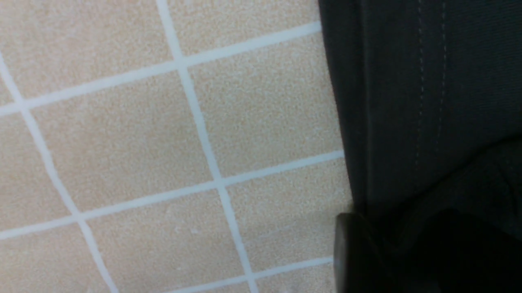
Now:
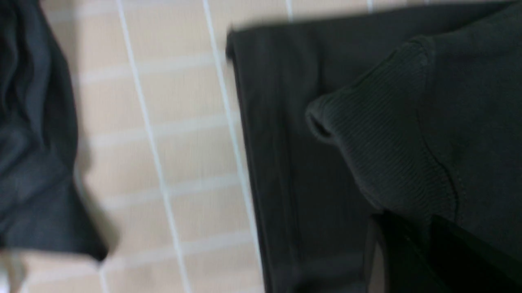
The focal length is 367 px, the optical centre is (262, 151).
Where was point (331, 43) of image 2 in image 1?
out of view
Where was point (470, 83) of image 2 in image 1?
out of view
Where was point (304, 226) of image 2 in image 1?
out of view
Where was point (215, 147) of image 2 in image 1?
out of view
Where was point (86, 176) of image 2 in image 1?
out of view
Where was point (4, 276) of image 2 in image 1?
out of view
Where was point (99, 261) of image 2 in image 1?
out of view
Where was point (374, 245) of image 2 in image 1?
on the gripper
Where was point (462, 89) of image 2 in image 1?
out of view
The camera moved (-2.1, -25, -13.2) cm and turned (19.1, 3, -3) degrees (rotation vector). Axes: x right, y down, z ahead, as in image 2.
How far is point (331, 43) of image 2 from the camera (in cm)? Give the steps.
Same point in image 1: out of view, so can't triangulate
Estimated depth ≈ 20.6 cm
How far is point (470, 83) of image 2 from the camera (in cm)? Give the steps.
Same point in image 1: out of view, so can't triangulate
Estimated depth ≈ 20.9 cm
